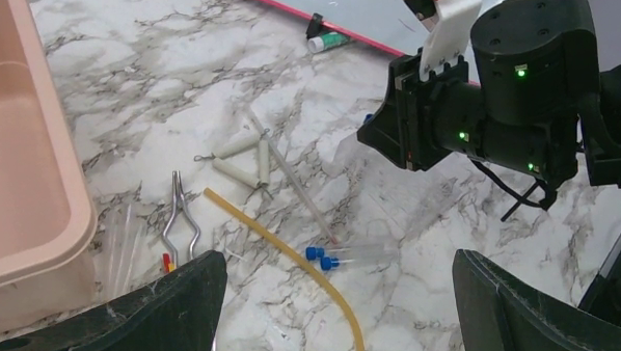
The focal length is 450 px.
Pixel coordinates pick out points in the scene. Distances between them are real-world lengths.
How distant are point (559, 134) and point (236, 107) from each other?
1.208 ft

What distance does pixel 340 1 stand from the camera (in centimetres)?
62.7

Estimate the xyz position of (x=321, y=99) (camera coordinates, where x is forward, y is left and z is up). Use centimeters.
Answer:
(58.5, -1.6, 9.7)

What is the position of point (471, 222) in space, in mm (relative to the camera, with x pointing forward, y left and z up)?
(522, -195, -57)

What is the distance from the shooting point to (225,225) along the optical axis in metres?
0.464

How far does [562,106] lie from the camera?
27.6cm

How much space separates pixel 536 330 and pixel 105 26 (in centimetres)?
62.0

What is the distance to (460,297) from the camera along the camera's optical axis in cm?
13.4

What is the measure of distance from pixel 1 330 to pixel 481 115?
406 mm

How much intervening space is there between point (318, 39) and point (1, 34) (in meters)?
0.343

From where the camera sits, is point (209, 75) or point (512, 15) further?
point (209, 75)

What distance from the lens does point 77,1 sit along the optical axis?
60.0 cm

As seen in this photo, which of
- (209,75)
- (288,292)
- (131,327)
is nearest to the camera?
(131,327)

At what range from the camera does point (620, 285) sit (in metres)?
0.475

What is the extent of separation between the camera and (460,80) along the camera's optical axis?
37.1 centimetres

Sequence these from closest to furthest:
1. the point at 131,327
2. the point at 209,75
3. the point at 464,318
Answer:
1. the point at 131,327
2. the point at 464,318
3. the point at 209,75

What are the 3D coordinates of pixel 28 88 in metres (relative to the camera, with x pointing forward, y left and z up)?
(0.487, 0.279, 0.085)

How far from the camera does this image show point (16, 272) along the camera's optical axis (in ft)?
0.875

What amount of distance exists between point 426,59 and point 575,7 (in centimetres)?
11.6

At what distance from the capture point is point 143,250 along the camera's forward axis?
0.435m

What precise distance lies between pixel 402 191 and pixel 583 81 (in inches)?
11.16

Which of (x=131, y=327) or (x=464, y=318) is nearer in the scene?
(x=131, y=327)

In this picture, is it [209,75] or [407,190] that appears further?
[209,75]
